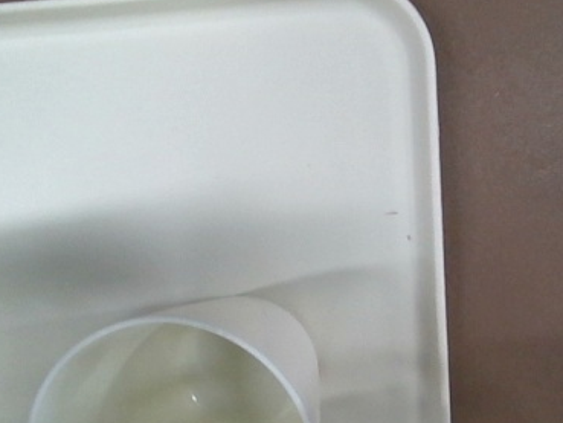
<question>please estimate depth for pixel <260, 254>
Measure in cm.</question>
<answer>22.8 centimetres.</answer>
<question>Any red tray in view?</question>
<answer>No.</answer>
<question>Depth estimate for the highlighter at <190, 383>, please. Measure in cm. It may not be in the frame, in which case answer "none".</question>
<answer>none</answer>
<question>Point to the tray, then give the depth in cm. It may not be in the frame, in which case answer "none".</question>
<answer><241, 110>, 22.7 centimetres</answer>
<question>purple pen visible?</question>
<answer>No.</answer>
